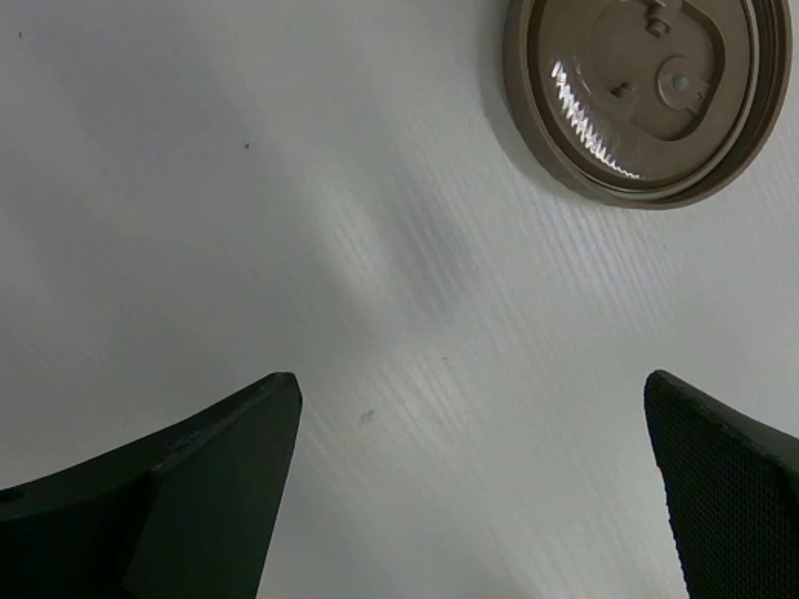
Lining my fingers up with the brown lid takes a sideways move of 3 in to the right.
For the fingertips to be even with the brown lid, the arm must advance 6 in.
